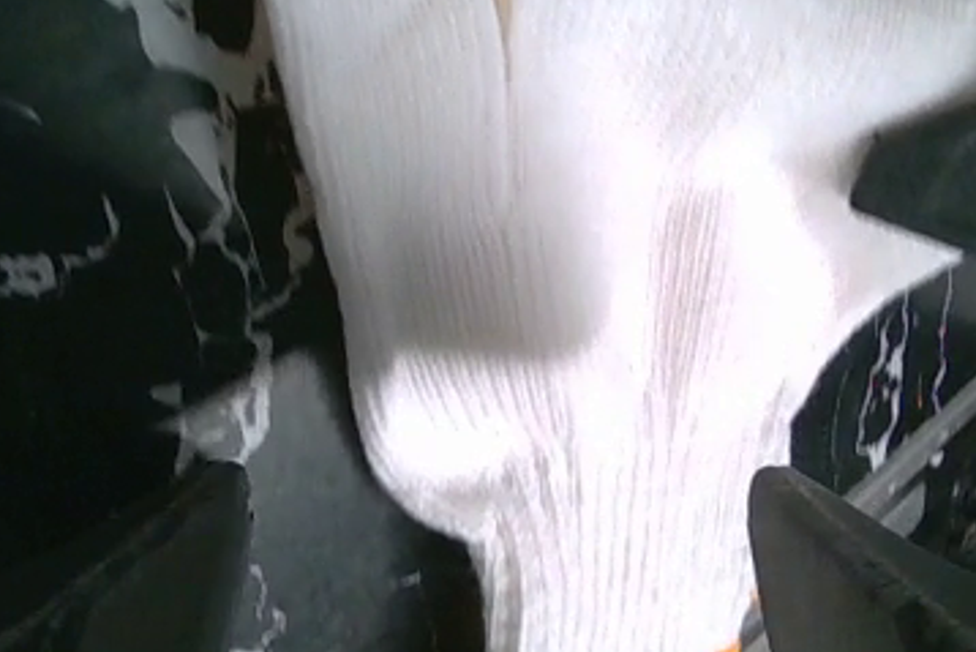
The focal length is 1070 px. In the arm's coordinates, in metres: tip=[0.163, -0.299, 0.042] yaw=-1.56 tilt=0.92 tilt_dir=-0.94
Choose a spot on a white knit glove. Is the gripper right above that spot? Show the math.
White knit glove: at (582, 165)
Going straight down, the gripper lands at: (409, 446)
Gap right in the image ≈ 0.030 m
Gap up in the image ≈ 0.039 m
Image right, in the arm's axes = (cos(yaw), sin(yaw)) = (cos(-1.56), sin(-1.56)) = (0.011, -1.000)
Image up, in the arm's axes = (-sin(yaw), cos(yaw)) = (1.000, 0.011)
Move = gap right × image right + gap up × image up = 0.030 × (0.011, -1.000) + 0.039 × (1.000, 0.011) = (0.039, -0.030) m
Target = tip + move = (0.163, -0.299) + (0.039, -0.030) = (0.202, -0.329) m
Distance to move = √(0.039² + (-0.030)²) = 0.049 m
Lined up (within 0.02 m)? 0.049 ≥ 0.02, so no
